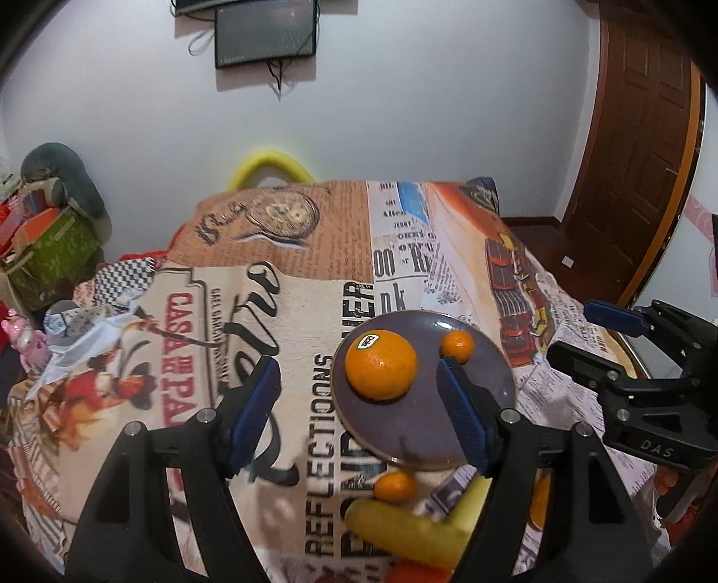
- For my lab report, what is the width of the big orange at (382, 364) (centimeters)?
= 6.5
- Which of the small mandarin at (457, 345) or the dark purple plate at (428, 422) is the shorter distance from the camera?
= dark purple plate
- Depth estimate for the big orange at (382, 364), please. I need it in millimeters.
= 227
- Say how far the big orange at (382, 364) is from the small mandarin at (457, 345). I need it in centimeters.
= 10.1
